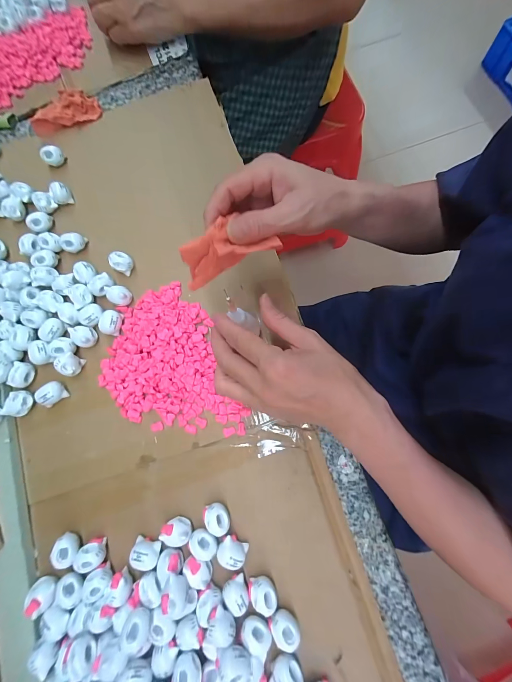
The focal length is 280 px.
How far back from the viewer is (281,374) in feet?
0.647

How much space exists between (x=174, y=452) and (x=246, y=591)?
0.131 metres

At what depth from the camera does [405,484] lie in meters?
0.227

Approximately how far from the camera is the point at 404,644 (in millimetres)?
243

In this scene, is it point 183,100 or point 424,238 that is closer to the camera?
point 424,238

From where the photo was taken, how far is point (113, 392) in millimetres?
290

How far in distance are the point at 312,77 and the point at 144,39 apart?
277mm

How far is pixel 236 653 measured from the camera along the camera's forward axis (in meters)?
0.221

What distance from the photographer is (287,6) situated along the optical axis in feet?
1.113

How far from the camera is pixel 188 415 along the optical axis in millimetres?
283

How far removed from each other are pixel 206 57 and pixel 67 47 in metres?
0.202

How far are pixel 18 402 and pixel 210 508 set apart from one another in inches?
8.68

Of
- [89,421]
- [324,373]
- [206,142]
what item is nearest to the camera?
[324,373]

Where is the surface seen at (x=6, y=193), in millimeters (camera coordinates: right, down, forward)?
(-301, -179, 338)

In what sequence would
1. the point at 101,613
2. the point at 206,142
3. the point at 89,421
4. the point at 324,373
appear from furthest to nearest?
the point at 206,142, the point at 89,421, the point at 101,613, the point at 324,373

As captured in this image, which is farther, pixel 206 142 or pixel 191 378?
pixel 206 142

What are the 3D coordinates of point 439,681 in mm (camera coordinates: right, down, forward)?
(155, 286, 237)

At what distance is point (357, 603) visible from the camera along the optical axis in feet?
0.809

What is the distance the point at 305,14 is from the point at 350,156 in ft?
1.353

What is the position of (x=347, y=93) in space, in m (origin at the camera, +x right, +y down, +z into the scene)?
(0.211, -0.571, 0.626)

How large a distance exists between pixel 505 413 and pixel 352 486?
146 mm

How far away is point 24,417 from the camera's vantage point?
29.5cm

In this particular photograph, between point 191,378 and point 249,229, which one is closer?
point 249,229
